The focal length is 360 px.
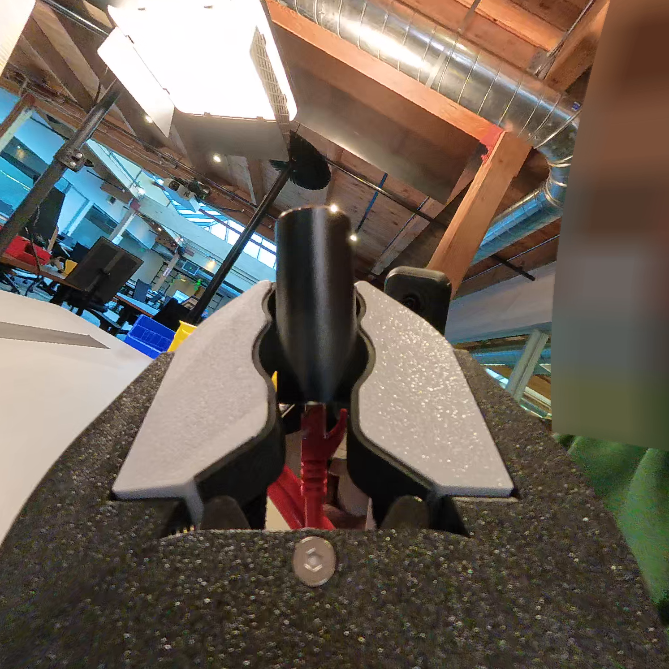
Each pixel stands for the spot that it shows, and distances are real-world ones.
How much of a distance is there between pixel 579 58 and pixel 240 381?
2.594m

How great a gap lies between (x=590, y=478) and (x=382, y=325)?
1.099 ft

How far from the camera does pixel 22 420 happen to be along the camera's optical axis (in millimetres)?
248

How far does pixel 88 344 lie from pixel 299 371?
23.01 inches

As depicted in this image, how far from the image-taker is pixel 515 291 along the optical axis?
403.4 centimetres

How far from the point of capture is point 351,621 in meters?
0.046

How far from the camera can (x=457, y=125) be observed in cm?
228.4

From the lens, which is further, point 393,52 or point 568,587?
point 393,52

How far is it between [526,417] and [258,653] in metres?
0.063

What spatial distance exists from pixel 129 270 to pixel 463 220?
6.242 ft

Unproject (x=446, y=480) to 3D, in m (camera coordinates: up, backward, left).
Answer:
(-0.025, -0.066, -0.020)

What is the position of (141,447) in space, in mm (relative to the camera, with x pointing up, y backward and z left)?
(-21, -68, 37)

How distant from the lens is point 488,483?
66mm

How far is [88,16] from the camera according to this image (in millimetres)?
3686

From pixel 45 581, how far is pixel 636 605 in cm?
8.1

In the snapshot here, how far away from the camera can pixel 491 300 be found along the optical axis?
4.490 metres

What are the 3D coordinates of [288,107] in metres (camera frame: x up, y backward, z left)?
(0.410, -0.620, 0.083)

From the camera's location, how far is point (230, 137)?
71.3 cm

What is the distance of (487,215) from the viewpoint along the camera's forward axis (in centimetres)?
209.8

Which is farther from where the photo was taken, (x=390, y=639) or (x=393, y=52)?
(x=393, y=52)
